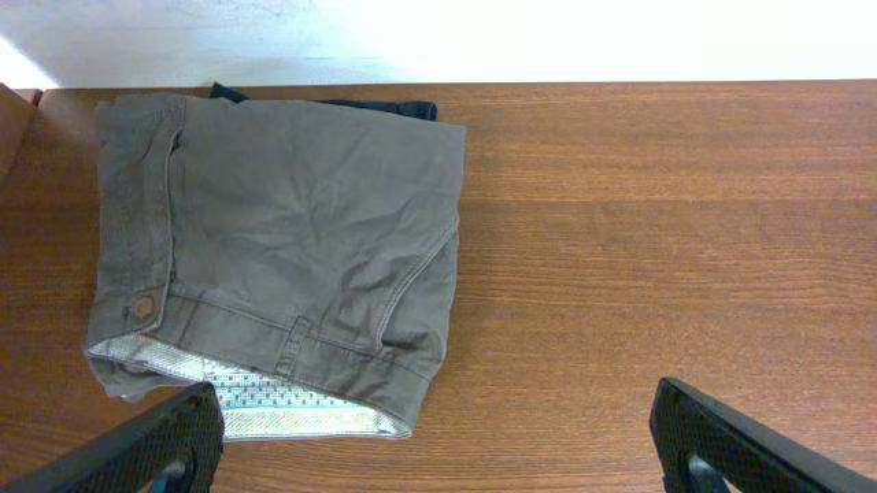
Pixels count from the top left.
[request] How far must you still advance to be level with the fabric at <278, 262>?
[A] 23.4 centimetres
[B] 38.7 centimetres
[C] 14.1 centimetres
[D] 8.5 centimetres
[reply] A
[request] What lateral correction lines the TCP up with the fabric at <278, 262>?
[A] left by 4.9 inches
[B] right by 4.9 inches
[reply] A
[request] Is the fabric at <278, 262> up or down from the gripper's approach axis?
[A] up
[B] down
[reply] B
